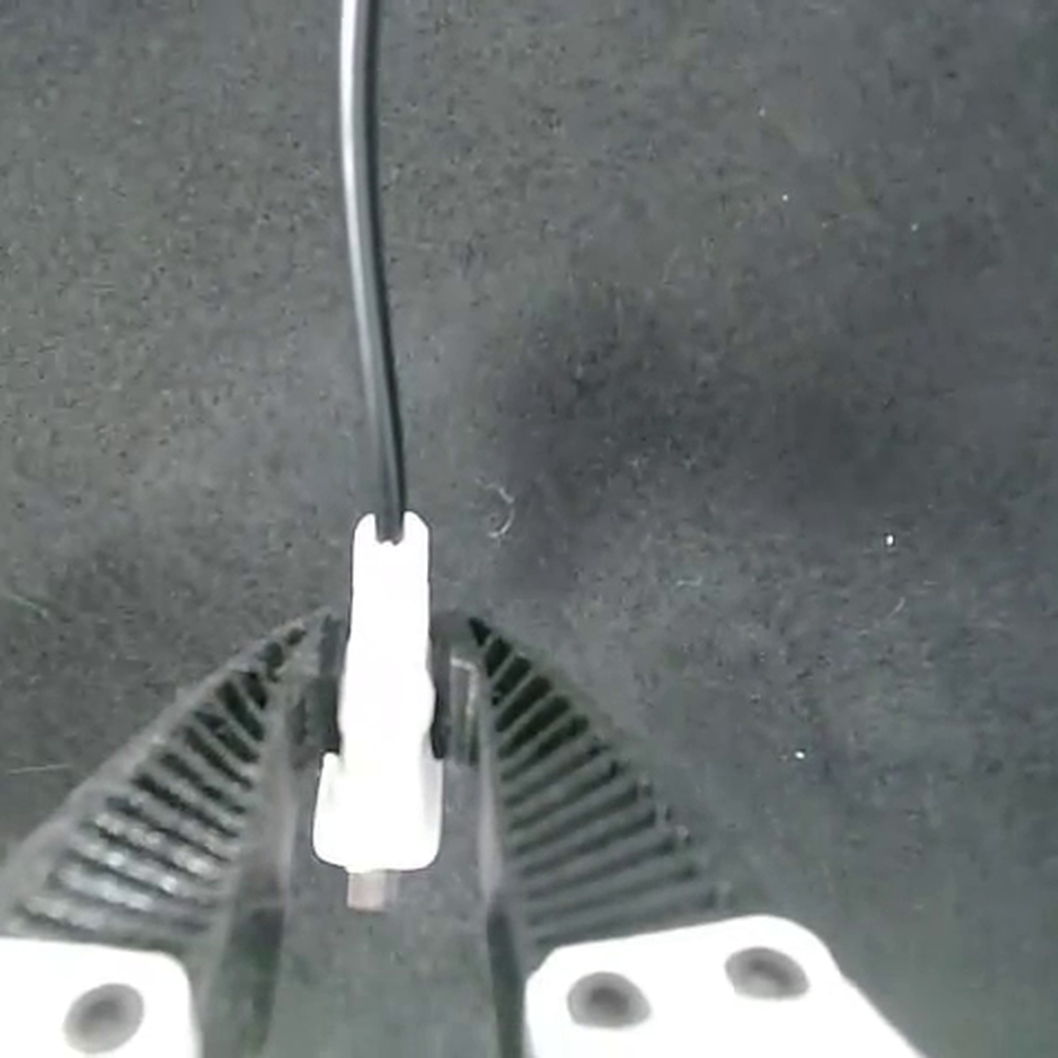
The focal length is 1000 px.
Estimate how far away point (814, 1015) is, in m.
0.075
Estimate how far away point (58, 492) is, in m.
0.187
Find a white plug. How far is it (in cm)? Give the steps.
Location: (380, 787)
Edge pixels: (371, 907), (396, 542)
Apparent size = √((396 − 371)² + (907 − 542)²) = 366 px
Actual size ≈ 4.5 cm
Distance = focal length × actual size ÷ apparent size = 1000 × 4.5 ÷ 366 = 12.3 cm
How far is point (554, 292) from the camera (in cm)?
16.3
